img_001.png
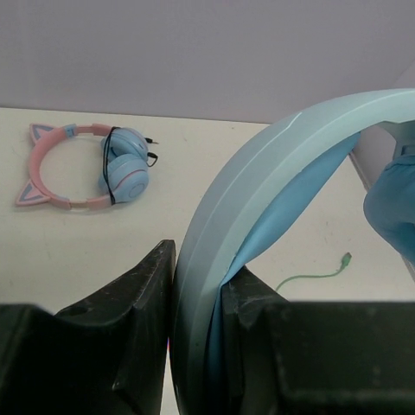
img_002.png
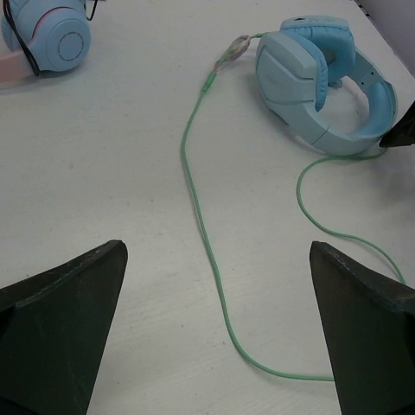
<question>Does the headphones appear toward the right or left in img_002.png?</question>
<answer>right</answer>
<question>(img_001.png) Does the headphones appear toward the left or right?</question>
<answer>left</answer>
